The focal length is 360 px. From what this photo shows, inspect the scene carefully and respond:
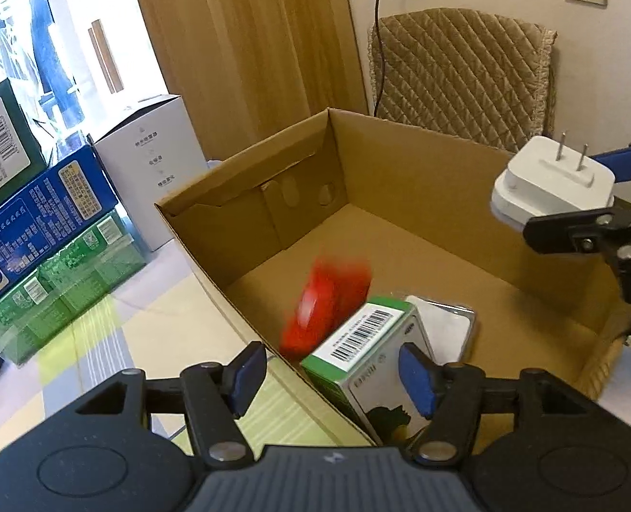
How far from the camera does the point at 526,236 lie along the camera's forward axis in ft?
0.488

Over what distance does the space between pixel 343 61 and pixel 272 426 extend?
83.0 cm

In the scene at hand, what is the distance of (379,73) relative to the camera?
73.3 centimetres

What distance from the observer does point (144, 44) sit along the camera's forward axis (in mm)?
518

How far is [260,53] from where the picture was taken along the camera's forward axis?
0.650 m

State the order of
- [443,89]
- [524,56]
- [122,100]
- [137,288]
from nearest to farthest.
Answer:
1. [137,288]
2. [524,56]
3. [443,89]
4. [122,100]

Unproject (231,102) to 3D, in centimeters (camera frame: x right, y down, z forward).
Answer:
(-16.9, -30.6, 65.8)

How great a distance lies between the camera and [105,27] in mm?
637

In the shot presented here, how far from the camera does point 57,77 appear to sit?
1.313 meters

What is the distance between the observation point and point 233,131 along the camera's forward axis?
2.254 ft

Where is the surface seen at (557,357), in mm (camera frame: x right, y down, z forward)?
(195, 82, 234)

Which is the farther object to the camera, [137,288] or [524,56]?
[524,56]

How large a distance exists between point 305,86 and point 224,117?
0.713ft

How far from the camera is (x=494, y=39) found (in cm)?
50.4

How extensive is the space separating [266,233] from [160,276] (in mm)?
163

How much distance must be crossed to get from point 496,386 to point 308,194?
0.337 meters

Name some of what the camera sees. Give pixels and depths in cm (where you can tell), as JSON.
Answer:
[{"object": "white plug adapter", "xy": [552, 186], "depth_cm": 14.1}, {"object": "red candy packet", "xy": [326, 302]}, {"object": "white box", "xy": [148, 158], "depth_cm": 42.3}, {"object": "checked tablecloth", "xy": [76, 334], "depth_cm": 38.7}, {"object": "flat white packet", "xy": [451, 325], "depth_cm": 24.7}, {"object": "open cardboard box", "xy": [436, 195], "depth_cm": 32.1}]

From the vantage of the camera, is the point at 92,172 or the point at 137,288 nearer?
the point at 92,172
